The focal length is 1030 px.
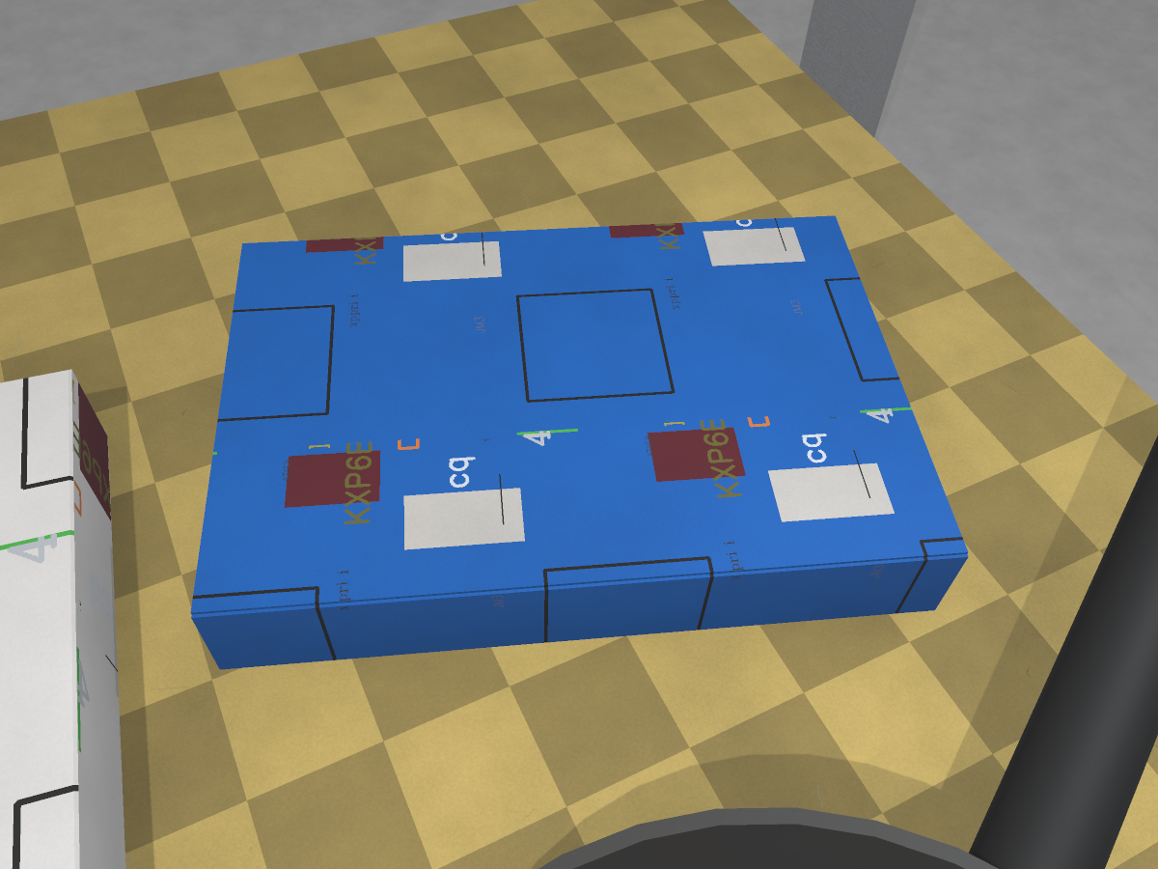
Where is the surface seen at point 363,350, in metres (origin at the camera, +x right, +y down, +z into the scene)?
(-0.071, -0.028, 0.340)

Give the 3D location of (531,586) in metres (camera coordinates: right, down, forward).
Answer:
(-0.013, 0.043, 0.288)

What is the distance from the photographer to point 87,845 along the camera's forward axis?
9.61 inches

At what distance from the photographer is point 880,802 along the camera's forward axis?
0.287 metres

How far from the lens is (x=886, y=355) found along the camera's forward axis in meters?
0.347

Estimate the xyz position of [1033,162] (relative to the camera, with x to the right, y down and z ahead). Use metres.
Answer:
(0.764, -0.457, 1.731)

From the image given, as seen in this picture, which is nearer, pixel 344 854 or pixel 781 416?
pixel 344 854

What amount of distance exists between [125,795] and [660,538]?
0.537ft

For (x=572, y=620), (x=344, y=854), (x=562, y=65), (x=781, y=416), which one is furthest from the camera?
(x=562, y=65)

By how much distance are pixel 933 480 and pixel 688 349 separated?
0.089 meters

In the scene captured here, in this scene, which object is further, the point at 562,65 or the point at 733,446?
the point at 562,65

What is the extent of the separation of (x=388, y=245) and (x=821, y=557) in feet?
0.621

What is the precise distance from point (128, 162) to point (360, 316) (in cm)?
17.6

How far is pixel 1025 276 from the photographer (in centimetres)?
155.6

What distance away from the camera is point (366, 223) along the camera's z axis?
1.409ft

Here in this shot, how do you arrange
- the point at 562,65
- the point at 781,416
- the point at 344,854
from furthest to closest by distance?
the point at 562,65 > the point at 781,416 > the point at 344,854

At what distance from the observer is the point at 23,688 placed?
0.261 metres

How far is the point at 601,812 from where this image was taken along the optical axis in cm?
28.2

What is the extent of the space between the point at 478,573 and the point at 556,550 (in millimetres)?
23

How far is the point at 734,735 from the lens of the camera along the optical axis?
0.297 meters

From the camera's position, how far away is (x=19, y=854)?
0.236 meters

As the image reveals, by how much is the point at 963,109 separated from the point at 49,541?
184.4 cm
